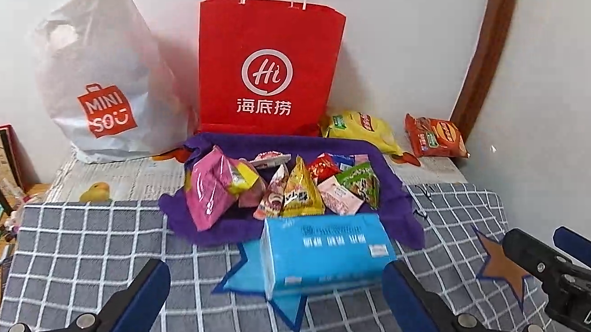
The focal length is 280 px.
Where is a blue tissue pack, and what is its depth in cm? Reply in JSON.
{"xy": [317, 254], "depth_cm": 30.0}
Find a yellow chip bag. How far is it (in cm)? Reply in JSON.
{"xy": [352, 123], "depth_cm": 56.7}
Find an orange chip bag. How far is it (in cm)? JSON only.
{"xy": [437, 138], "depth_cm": 60.9}
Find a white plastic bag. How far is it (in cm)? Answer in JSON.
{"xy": [108, 89], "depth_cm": 35.2}
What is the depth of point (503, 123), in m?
0.535
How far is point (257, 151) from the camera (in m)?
0.510
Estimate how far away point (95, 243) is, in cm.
32.2
